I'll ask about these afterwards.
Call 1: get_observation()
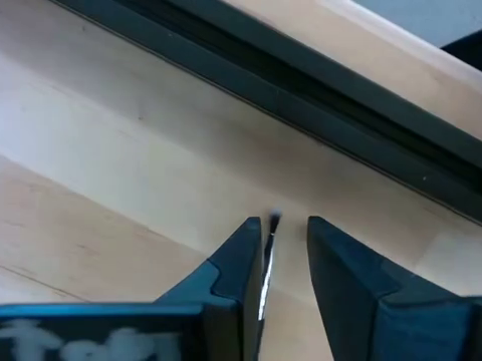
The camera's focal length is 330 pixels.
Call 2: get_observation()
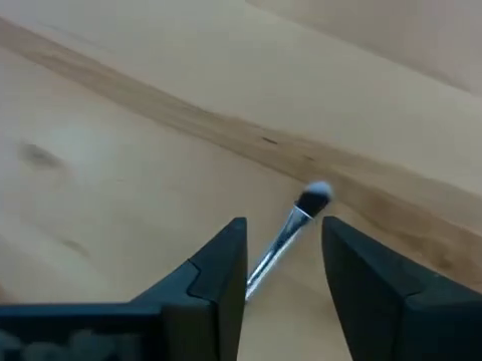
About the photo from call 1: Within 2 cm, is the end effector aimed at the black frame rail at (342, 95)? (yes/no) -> No.
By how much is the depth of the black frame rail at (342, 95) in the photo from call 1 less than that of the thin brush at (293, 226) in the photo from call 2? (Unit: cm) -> 2.9 cm.
